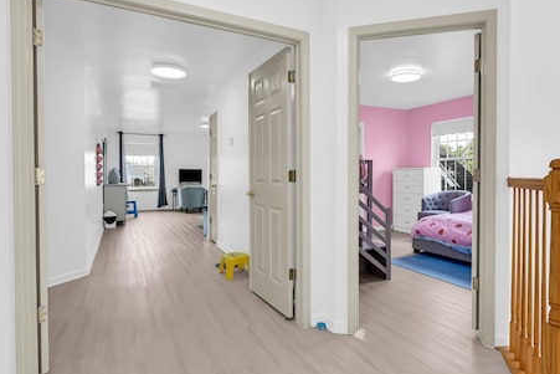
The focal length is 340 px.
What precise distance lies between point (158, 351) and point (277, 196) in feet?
4.43

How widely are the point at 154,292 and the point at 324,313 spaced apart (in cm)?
181

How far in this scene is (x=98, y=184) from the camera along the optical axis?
6730mm

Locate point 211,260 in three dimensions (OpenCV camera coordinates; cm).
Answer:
(-91, 100, 483)

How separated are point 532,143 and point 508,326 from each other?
122 cm

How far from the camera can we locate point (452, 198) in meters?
6.07

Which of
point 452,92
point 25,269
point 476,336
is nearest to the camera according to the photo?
point 25,269

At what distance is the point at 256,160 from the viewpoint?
129 inches

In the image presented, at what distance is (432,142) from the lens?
22.6 ft

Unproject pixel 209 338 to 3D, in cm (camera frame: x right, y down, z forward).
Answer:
(-48, 106, 247)

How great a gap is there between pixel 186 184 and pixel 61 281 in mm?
7644

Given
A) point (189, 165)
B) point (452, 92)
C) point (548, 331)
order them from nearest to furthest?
point (548, 331)
point (452, 92)
point (189, 165)

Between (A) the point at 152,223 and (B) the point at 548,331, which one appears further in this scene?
(A) the point at 152,223

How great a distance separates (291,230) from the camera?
2.69m

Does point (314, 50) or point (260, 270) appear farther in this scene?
point (260, 270)

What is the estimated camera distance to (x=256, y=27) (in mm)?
2384

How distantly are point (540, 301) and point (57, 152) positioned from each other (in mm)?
4449

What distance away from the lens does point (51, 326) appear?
277 cm

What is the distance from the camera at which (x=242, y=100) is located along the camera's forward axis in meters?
4.44

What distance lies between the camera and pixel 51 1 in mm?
2920

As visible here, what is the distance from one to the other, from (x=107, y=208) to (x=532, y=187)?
8404 millimetres

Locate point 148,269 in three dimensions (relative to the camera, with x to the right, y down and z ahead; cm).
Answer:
(-161, 102, 446)
